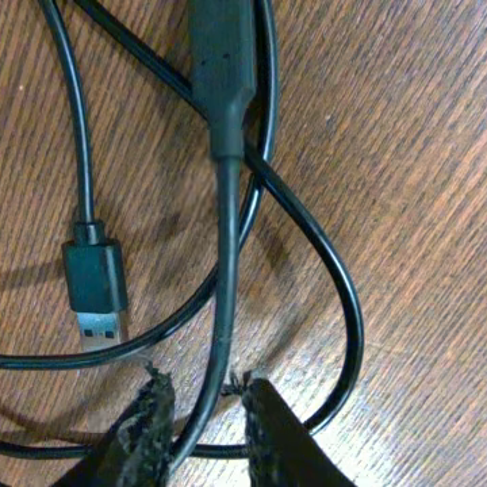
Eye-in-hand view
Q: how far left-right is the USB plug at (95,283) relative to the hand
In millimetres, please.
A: 28 left
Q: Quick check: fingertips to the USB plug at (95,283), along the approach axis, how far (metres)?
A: 0.018
